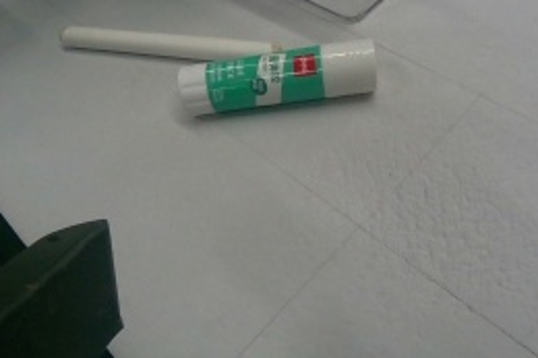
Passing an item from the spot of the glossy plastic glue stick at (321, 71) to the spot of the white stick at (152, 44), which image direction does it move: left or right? left
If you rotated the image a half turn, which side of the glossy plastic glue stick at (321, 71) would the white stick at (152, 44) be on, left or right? right
